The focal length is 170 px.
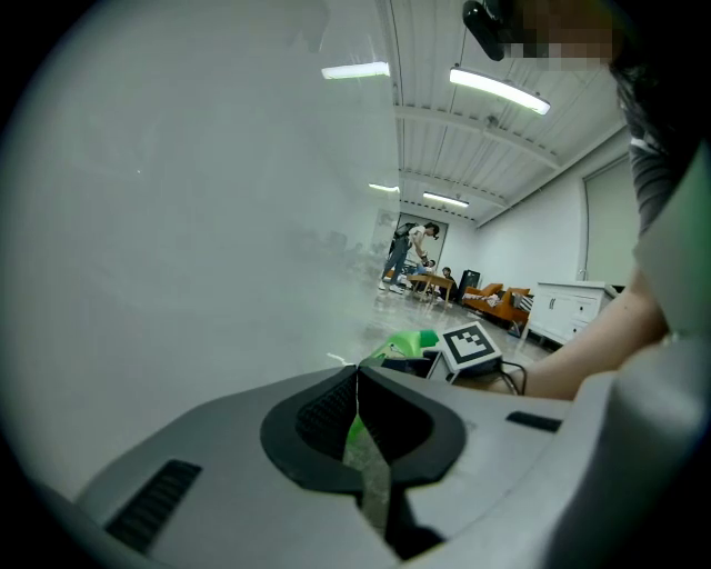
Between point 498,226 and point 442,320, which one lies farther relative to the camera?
point 498,226

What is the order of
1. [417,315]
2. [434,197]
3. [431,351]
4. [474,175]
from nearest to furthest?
[431,351]
[417,315]
[474,175]
[434,197]

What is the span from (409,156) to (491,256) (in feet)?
10.867

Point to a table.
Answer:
[433, 283]

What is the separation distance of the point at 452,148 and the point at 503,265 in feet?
9.170

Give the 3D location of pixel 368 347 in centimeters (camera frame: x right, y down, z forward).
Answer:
(5.1, 23.7, 60.0)

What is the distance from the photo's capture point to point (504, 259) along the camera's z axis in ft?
10.377

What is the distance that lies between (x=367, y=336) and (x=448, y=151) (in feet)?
12.425

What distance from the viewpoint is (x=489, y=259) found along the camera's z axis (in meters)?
3.834

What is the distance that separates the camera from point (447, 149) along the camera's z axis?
2.473 meters

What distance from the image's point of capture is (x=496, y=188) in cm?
288.8

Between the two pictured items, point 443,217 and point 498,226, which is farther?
point 443,217

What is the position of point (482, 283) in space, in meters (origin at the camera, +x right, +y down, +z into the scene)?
(3.494, 0.003, 3.928)

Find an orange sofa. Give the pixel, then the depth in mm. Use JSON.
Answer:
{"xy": [506, 301], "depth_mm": 1997}

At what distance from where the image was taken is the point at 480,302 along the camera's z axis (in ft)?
8.708

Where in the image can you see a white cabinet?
[572, 306]

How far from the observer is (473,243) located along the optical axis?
15.712 feet

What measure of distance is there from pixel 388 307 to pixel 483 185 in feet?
13.185

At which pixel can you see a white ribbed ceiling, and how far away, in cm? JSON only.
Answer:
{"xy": [444, 139], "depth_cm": 225.2}

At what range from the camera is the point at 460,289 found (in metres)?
4.323

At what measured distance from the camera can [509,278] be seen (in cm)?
287.1
